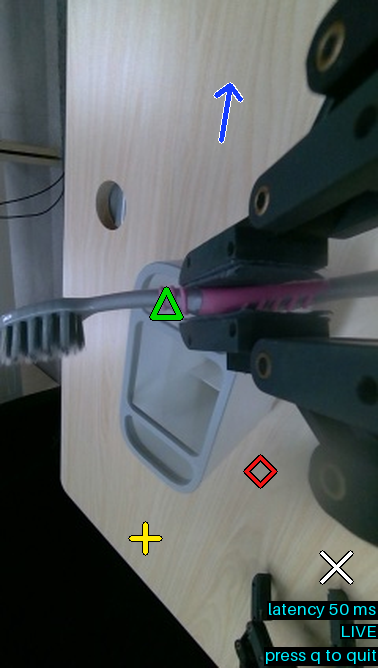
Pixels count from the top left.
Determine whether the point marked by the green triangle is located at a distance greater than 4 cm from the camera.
yep
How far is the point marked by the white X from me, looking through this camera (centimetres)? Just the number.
30.6
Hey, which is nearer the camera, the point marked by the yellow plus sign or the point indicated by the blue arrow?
point indicated by the blue arrow
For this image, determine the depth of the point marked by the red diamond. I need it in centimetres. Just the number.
33.2
